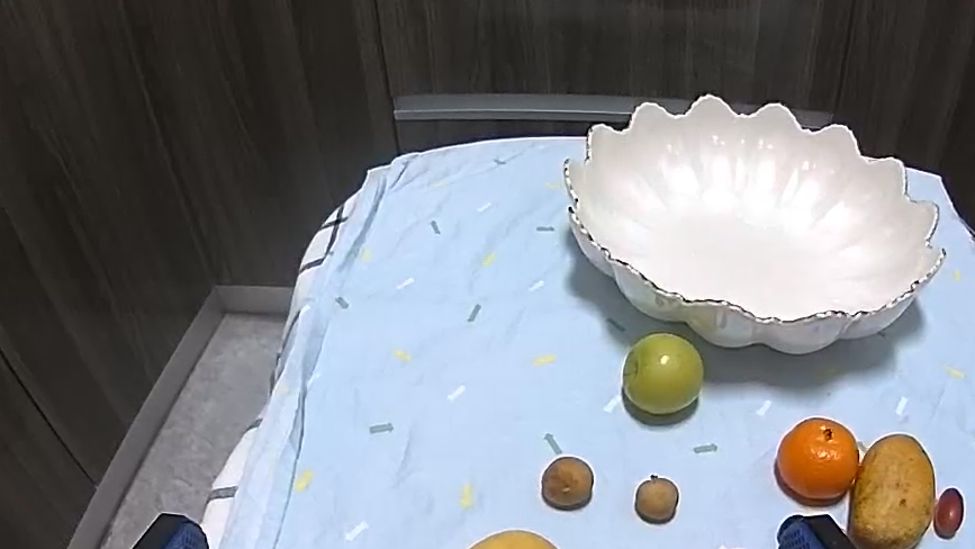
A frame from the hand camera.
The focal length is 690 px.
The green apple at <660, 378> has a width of 5 cm.
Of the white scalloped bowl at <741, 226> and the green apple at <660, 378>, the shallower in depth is the green apple.
